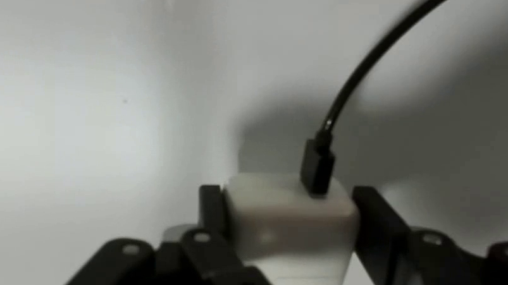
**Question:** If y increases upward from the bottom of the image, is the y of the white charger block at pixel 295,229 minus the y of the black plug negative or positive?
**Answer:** negative

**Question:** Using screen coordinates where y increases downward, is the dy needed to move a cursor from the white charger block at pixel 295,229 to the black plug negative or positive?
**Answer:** negative

